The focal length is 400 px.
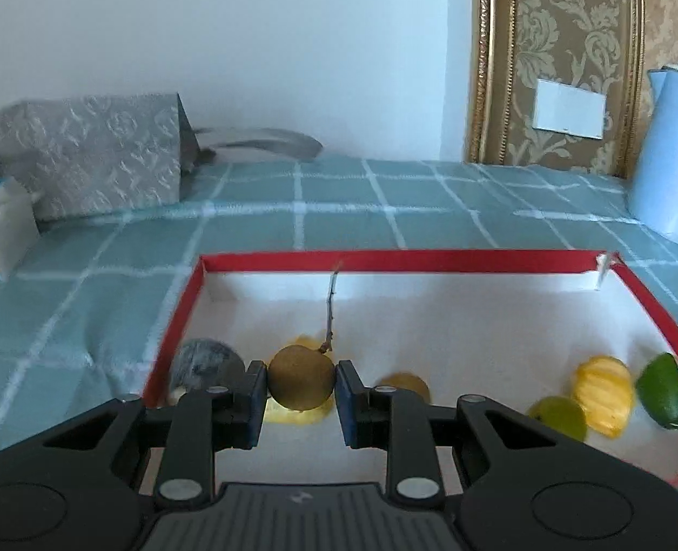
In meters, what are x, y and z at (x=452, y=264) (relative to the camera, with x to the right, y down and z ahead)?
(0.079, -0.007, 0.274)

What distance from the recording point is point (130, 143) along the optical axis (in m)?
0.364

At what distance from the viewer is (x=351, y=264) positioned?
26.7 cm

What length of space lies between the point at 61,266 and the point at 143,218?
0.339 ft

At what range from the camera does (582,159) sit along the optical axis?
0.669 m

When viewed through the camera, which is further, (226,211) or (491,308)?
(226,211)

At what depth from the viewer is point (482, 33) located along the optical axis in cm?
52.4

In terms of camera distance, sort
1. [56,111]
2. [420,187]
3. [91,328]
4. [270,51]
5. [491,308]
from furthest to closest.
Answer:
[270,51]
[420,187]
[56,111]
[491,308]
[91,328]

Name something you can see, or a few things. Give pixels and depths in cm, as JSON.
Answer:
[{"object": "grey-skinned stub", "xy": [205, 363], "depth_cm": 17.3}, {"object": "brown longan", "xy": [302, 383], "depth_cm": 13.7}, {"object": "red tray", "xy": [413, 260], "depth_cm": 27.0}]

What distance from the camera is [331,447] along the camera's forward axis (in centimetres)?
17.7

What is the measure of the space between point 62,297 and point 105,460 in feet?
0.858

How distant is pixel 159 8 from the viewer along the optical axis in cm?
52.3

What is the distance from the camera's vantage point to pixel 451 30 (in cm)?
59.4

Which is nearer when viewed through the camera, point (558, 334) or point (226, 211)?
point (558, 334)

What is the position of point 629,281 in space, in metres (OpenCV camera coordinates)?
(0.226, 0.004, 0.255)

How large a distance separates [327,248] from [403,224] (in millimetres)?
87

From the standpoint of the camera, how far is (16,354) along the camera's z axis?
0.667 ft

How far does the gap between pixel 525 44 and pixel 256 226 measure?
1.815ft
